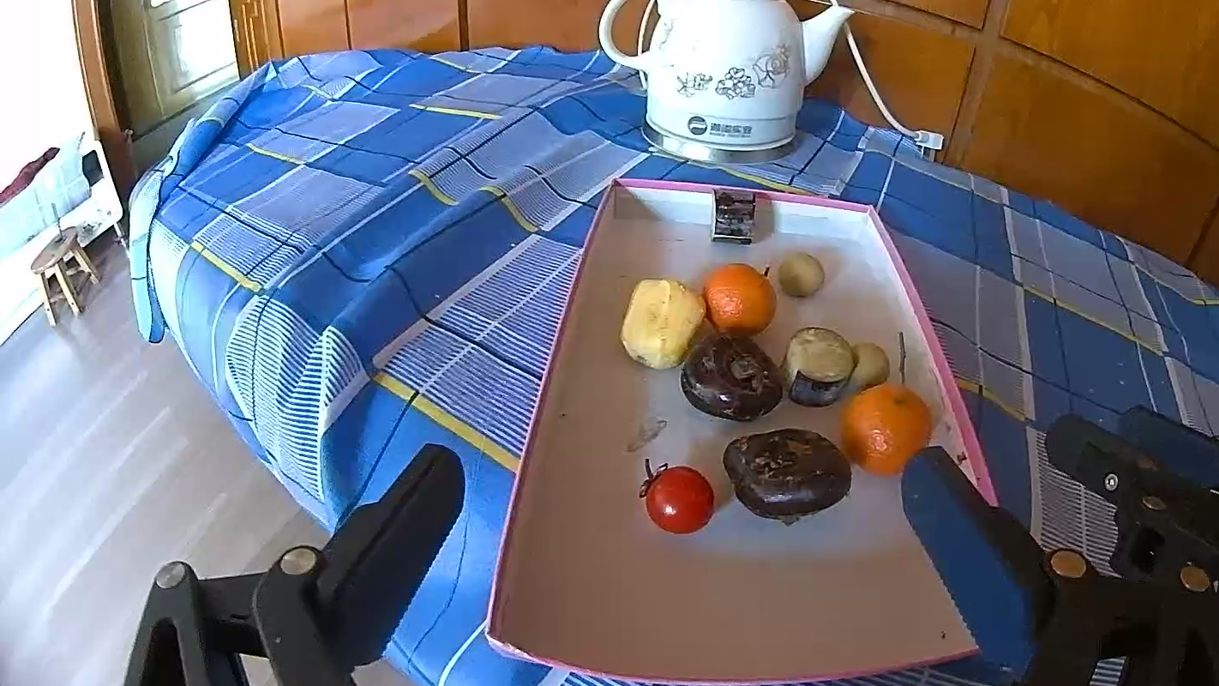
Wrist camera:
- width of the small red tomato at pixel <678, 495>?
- Best guess: 27 mm.
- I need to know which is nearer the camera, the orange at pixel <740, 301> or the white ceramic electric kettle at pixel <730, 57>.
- Going with the orange.
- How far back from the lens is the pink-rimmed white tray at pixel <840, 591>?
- Depth: 176 mm.
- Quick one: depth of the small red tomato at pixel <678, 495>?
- About 183 mm from the camera.
